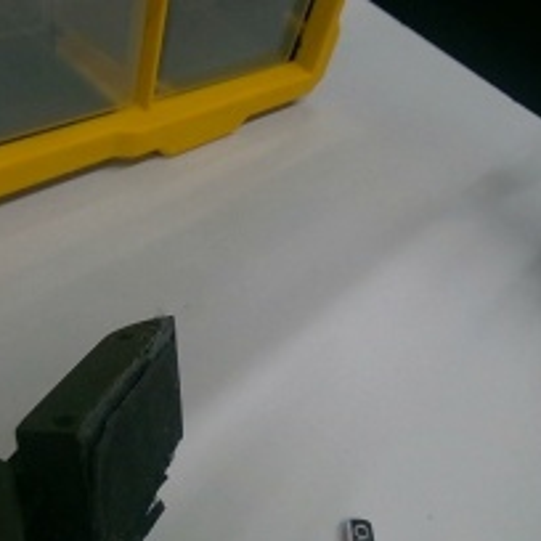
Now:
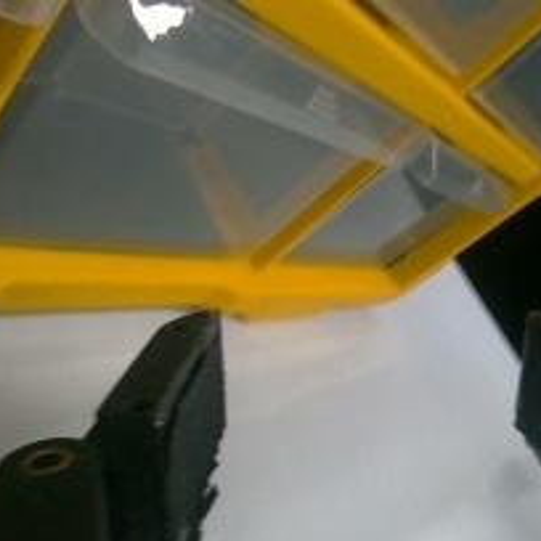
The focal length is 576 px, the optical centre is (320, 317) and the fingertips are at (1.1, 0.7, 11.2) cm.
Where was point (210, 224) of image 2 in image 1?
[95, 90]
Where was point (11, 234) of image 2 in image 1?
out of view
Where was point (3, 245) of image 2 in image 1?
out of view
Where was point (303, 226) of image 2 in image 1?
[152, 53]
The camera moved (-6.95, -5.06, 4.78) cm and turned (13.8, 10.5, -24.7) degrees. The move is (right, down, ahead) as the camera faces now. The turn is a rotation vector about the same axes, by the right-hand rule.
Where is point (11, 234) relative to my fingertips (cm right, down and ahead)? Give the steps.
Same point in image 1: out of view, so can't triangulate
Depth ≈ 13.7 cm
Right of the camera = (x - centre x) · depth / focal length = (11 - 320) · 13.7 / 576 = -7.3 cm
Down from the camera = (y - centre y) · depth / focal length = (234 - 317) · 13.7 / 576 = -2.0 cm
Offset = (right, down, depth) - fingertips = (-7.3, -2.0, 13.7) - (1.1, 0.7, 11.2) = (-8.4, -2.7, 2.5) cm
Would the fingertips close on that exact spot? no
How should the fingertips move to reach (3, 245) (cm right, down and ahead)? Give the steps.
Same point in image 1: out of view, so can't triangulate
Depth ≈ 13.9 cm
Right of the camera = (x - centre x) · depth / focal length = (3 - 320) · 13.9 / 576 = -7.6 cm
Down from the camera = (y - centre y) · depth / focal length = (245 - 317) · 13.9 / 576 = -1.7 cm
Offset = (right, down, depth) - fingertips = (-7.6, -1.7, 13.9) - (1.1, 0.7, 11.2) = (-8.7, -2.4, 2.7) cm
Would the fingertips close on that exact spot? no
